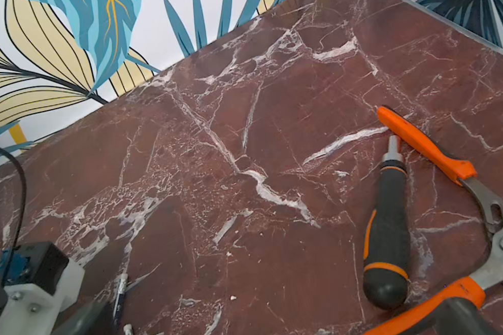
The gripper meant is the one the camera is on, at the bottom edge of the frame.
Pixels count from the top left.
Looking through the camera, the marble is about 404 millimeters away.
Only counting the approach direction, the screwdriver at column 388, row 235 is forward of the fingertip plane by 143 millimeters.
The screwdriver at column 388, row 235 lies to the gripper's right.
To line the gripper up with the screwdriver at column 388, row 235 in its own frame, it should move 89 millimeters right and 106 millimeters down.
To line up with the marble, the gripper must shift left.
